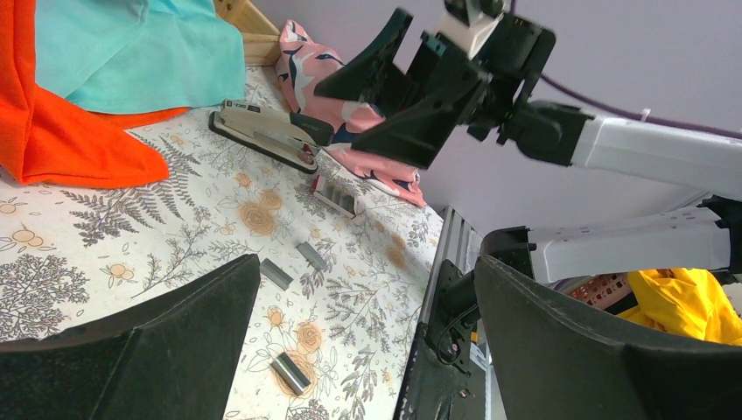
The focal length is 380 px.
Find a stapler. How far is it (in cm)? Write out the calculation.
Location: (276, 133)
Opposite edges: (221, 106), (311, 145)
Size in pixels = sqrt((311 - 221)^2 + (145 - 106)^2) = 98 px
Actual size ≈ 13.0 cm
Depth = focal length * actual size / size in pixels = 380 * 13.0 / 98 = 50.4 cm
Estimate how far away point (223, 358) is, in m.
0.12
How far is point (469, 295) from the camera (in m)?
0.51
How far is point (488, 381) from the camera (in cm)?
50.3
